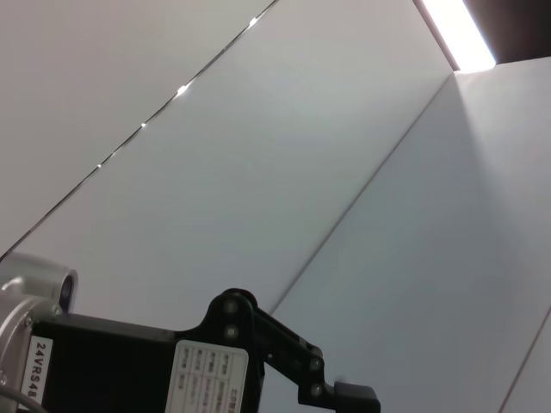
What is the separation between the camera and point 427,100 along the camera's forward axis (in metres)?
1.052

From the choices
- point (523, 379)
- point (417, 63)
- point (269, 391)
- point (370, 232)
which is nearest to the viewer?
point (523, 379)

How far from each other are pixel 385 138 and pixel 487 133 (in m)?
0.202

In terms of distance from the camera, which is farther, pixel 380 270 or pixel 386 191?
pixel 386 191

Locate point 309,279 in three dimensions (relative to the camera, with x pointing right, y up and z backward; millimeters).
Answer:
(48, -121, -882)

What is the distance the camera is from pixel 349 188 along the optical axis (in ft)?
3.146

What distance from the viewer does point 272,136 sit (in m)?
0.872

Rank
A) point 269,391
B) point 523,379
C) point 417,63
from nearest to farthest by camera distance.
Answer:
point 523,379, point 269,391, point 417,63

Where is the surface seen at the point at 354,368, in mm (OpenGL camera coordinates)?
(95, -211, -686)

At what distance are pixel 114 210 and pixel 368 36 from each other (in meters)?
0.558

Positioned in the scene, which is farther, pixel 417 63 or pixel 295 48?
pixel 417 63

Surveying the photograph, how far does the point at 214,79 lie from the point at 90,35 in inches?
7.45

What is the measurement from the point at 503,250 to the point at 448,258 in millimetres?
75

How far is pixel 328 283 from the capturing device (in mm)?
842

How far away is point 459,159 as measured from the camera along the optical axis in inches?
33.41

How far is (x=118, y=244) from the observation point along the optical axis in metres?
0.743

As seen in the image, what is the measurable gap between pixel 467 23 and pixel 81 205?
845 millimetres

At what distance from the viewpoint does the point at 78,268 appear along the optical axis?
71.5 cm

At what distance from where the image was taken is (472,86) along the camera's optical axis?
3.189 ft

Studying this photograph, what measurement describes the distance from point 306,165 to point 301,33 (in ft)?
0.734

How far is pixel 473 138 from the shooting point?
86.2cm

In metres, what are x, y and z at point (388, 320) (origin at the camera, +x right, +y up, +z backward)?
(0.145, -0.152, -0.706)

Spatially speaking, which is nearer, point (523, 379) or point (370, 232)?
point (523, 379)
